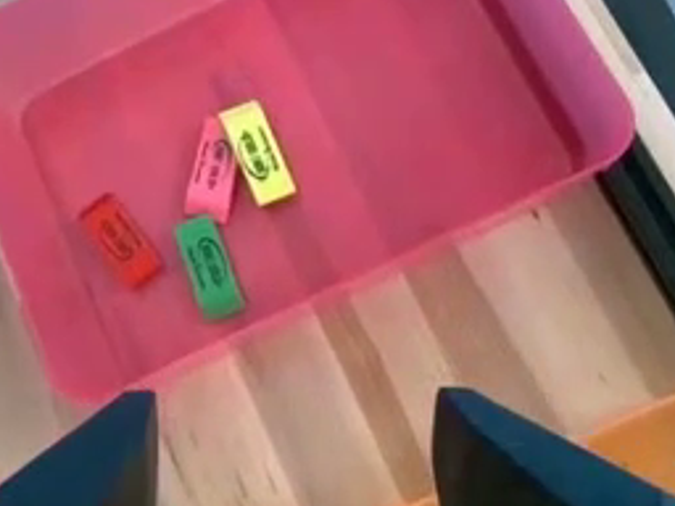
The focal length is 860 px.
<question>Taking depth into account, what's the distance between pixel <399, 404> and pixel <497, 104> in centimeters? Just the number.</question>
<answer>14.8</answer>
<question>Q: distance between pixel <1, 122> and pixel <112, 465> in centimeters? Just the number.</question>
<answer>37.9</answer>
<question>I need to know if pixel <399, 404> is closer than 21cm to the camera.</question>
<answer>no</answer>
